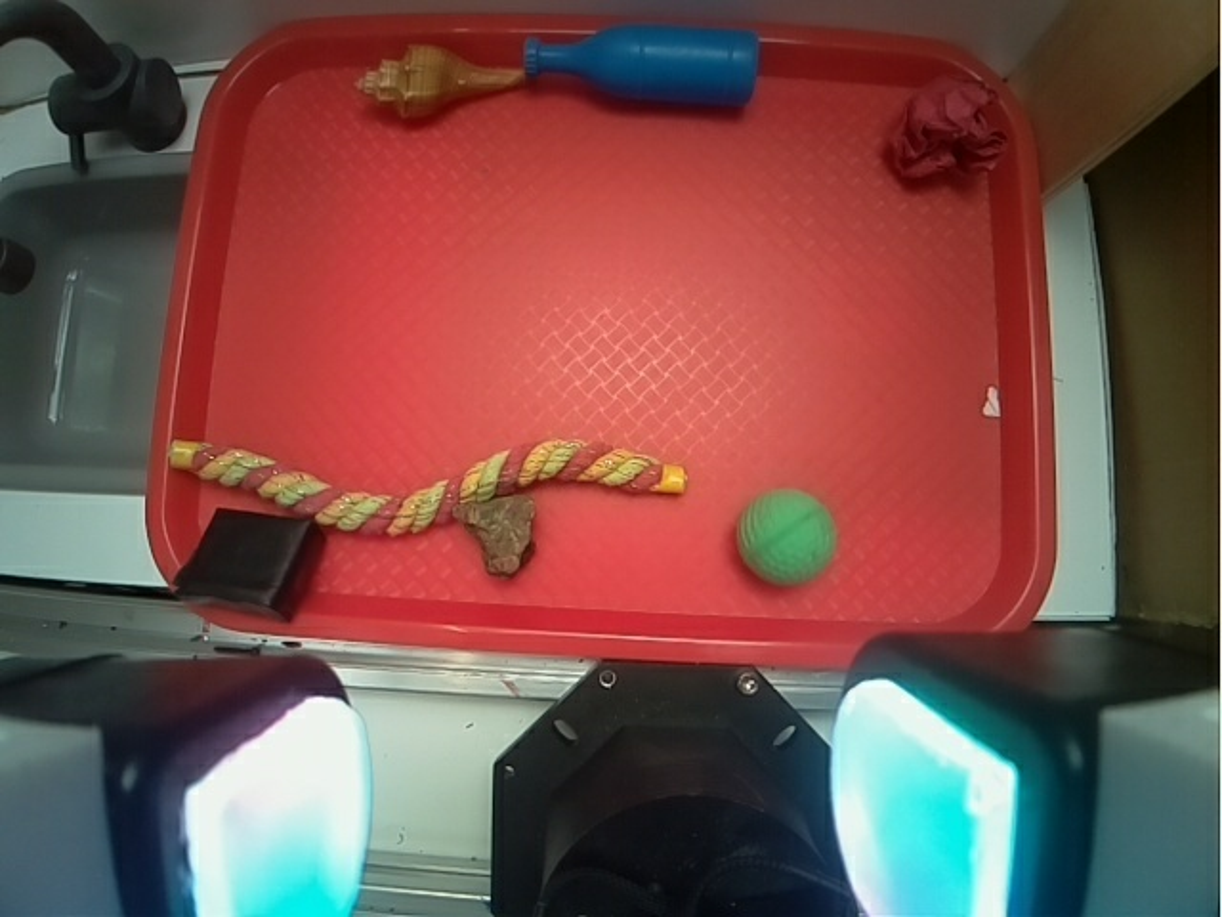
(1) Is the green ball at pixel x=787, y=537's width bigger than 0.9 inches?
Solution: Yep
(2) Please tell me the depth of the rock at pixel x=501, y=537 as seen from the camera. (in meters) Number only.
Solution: 0.266
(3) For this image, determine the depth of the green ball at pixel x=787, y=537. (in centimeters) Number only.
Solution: 25.9
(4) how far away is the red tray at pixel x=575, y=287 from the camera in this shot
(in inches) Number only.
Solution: 11.8
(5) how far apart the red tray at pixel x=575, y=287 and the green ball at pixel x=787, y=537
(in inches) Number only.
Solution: 5.9
